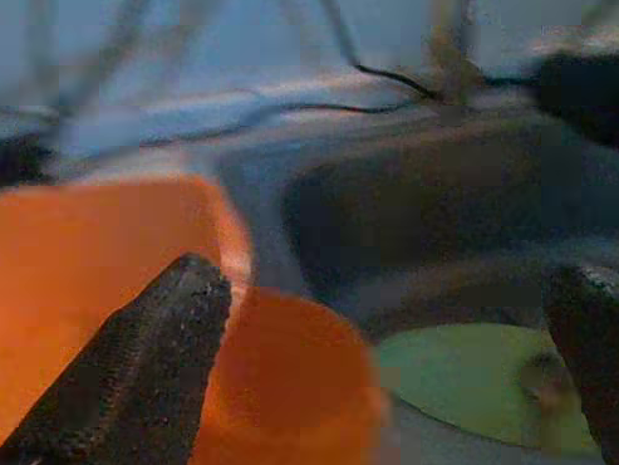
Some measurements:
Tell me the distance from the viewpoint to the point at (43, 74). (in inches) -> It's roughly 17.9 inches from the lens.
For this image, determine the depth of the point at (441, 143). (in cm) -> That's 49.3 centimeters.
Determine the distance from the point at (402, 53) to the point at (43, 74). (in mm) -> My estimate is 345 millimeters.
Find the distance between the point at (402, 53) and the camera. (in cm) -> Roughly 54.0 centimeters.
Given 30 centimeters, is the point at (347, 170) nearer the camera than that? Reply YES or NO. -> NO
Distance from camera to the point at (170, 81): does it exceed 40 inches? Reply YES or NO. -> NO
